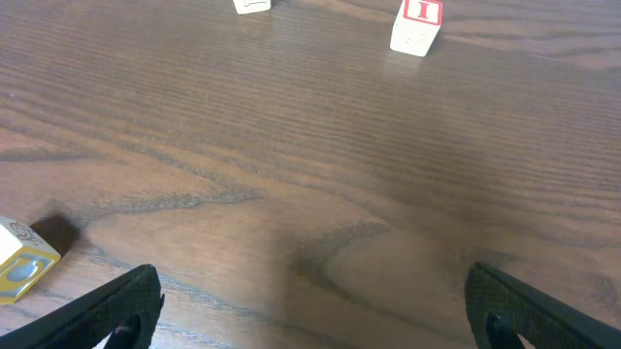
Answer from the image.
Prompt: how far is the block at (417,25) away from the gripper tips
A: 10.9 centimeters
B: 21.7 centimeters
C: 43.5 centimeters
D: 5.4 centimeters
Response: B

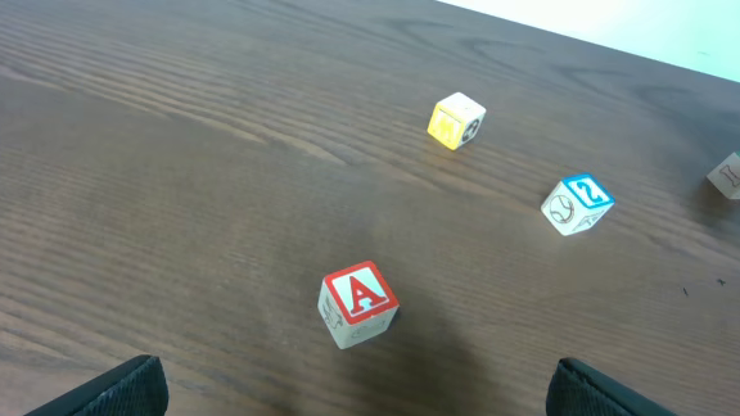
Prompt: how far is the block at (357,303) away from the gripper tips
A: 11.1 centimeters
B: 22.6 centimeters
Response: A

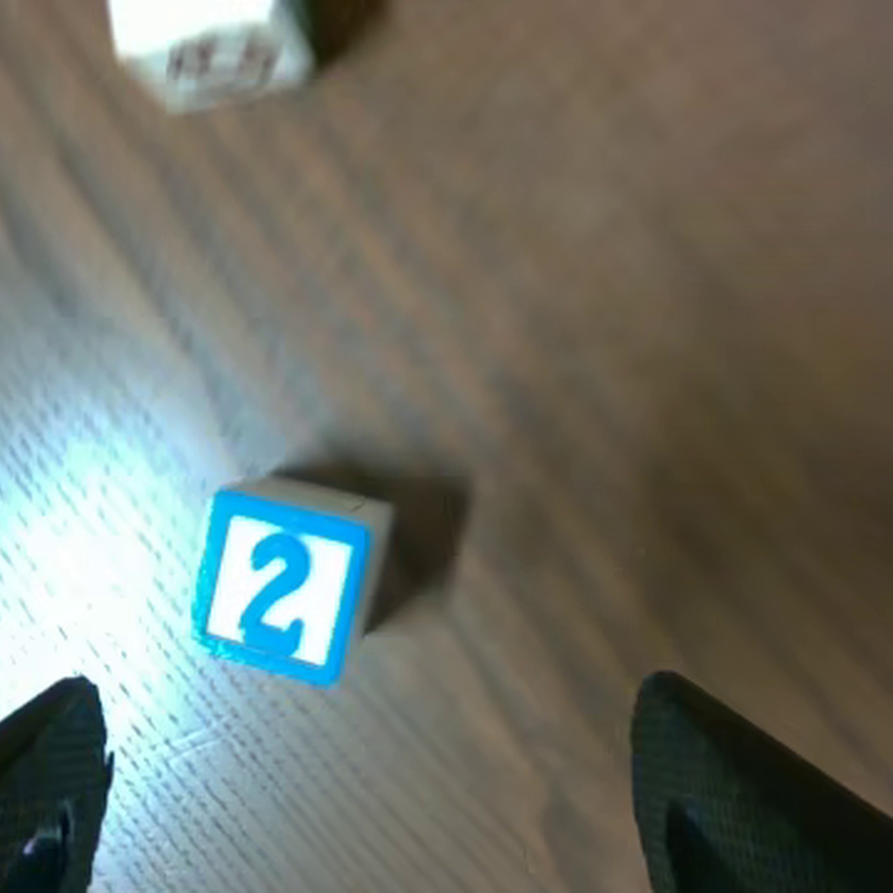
Prompt: how far is the block at (296,534) away from the gripper tips
A: 5.2 centimeters
B: 11.4 centimeters
C: 24.8 centimeters
Response: A

